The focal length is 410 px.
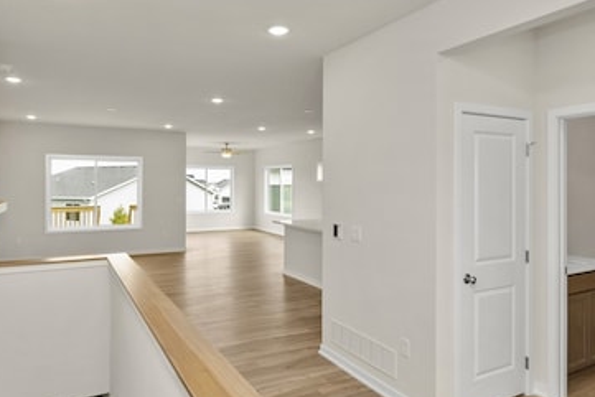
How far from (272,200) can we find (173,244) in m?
4.03

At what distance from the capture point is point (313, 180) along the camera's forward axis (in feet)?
33.1

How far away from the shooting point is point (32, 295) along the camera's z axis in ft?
10.7

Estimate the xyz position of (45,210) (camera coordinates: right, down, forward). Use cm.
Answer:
(-484, 21, 761)

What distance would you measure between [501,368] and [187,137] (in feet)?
26.8

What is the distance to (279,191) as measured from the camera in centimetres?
1198

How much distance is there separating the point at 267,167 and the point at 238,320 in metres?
7.80

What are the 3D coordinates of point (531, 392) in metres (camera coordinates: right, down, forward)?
(1.74, 1.45, 3.19)

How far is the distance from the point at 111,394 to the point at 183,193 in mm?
5876

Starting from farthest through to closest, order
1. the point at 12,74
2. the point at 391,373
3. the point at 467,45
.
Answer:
1. the point at 12,74
2. the point at 391,373
3. the point at 467,45

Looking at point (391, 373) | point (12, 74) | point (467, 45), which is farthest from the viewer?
point (12, 74)

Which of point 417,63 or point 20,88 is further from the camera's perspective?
point 20,88

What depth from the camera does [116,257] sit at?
3524mm

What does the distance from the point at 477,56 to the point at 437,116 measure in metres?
0.57

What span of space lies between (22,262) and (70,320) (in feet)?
2.05

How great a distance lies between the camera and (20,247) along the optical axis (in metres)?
7.42

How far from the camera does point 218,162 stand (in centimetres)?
1249

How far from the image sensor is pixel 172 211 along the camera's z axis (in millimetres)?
8873

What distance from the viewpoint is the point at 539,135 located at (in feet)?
10.3

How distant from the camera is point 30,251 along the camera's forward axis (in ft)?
24.6

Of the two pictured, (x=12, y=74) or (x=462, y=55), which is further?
(x=12, y=74)

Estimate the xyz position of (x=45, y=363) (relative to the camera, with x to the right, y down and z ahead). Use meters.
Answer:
(-2.11, 1.37, 3.34)

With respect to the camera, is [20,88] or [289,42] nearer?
[289,42]
